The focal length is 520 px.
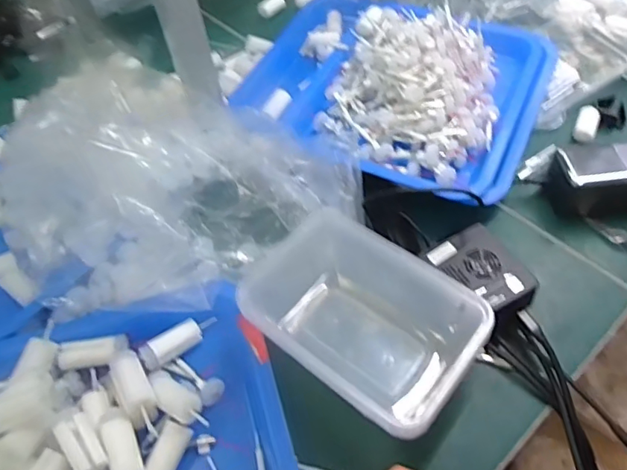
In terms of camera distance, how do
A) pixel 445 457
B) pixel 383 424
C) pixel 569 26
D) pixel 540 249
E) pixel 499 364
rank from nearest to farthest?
pixel 383 424, pixel 445 457, pixel 499 364, pixel 540 249, pixel 569 26

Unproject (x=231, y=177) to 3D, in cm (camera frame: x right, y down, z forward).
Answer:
(-8.5, -6.0, 53.9)

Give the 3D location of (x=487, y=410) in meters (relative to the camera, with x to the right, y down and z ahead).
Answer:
(0.138, 0.137, 0.407)

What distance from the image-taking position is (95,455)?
359mm

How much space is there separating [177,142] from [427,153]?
253mm

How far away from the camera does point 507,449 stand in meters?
0.390

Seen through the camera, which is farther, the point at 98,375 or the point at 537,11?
the point at 537,11

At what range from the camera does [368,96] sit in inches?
22.48

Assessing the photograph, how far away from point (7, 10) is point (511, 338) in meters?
0.857

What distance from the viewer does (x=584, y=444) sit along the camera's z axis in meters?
0.395

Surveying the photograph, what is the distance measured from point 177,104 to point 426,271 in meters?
0.378

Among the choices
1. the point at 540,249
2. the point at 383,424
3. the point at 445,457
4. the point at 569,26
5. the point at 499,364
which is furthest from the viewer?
the point at 569,26

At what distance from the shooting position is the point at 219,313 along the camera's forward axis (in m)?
0.446

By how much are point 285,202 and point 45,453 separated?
0.934ft

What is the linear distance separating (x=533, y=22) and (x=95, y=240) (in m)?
0.604

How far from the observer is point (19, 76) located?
73.1 cm

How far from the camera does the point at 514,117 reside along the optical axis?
52.4 cm

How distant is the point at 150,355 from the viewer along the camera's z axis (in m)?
0.421

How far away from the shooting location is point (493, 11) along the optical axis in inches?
27.31

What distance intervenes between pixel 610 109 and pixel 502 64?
13.4cm

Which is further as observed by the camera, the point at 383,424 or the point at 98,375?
the point at 98,375

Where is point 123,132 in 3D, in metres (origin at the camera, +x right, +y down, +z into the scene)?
(-0.174, -0.095, 0.474)

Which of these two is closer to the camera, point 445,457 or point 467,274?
point 445,457
